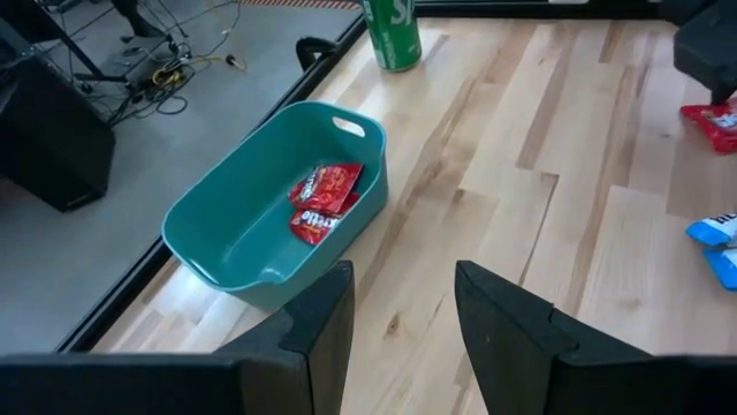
- Holding the gripper still, which way must the red packet at (x=318, y=195) be shifted, right or left as the camera sees it, to end up at the gripper?
- right
- Would you be wrong to say the teal bin at (x=228, y=236) is in neither the centre nor the left of the picture?
- yes
